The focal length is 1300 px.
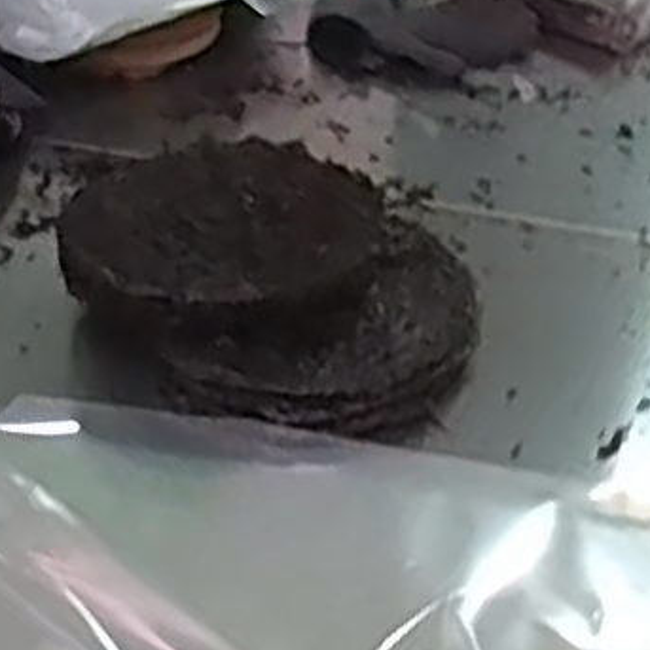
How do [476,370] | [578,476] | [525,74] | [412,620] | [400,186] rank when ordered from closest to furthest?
[412,620], [578,476], [476,370], [400,186], [525,74]

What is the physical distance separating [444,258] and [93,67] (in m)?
0.370

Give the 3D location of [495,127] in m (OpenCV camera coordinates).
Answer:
(0.134, -0.156, 1.024)

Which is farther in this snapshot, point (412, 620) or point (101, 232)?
point (101, 232)

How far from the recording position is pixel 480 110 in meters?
1.041

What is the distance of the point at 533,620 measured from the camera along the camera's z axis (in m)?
0.618

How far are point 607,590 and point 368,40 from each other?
597 millimetres

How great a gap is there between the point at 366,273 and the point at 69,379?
193mm

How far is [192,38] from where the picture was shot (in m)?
1.067

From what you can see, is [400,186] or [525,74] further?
[525,74]

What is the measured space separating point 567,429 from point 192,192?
0.899 ft

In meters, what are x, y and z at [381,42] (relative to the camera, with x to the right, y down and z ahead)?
(0.048, -0.239, 1.092)

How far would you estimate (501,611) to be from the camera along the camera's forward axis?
2.039 ft

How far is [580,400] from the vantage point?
0.769m

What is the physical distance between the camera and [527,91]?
1.059 metres

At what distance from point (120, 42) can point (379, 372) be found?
0.434 m

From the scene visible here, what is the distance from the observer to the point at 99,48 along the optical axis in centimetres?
99.8

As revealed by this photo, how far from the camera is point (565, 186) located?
37.75 inches

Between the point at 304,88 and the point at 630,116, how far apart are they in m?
0.263

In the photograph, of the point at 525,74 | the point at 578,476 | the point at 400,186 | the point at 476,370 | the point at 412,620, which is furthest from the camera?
the point at 525,74

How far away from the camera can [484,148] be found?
0.999m

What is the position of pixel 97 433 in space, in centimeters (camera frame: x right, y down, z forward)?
(-13.5, 6.4, 76.6)

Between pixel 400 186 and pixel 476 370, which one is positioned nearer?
pixel 476 370
